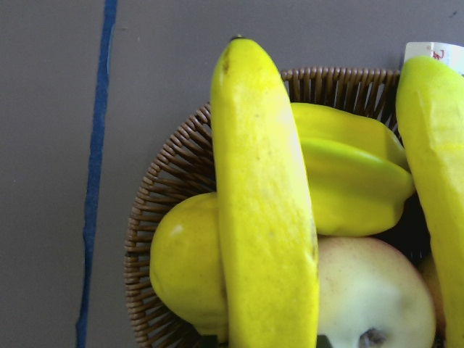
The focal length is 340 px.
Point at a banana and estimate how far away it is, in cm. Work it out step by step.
Pixel: (268, 241)
Edges: (218, 196), (308, 190)
Size in pixels = sqrt((308 - 218)^2 + (196 - 190)^2) = 90 px
Actual size: about 3.6 cm
Distance from the camera = focal length * actual size / size in pixels = 340 * 3.6 / 90 = 13.6 cm
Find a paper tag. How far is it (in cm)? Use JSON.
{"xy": [450, 54], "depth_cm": 21.9}
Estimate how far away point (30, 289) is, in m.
0.25
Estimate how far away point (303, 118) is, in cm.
18.3
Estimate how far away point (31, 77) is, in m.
0.25
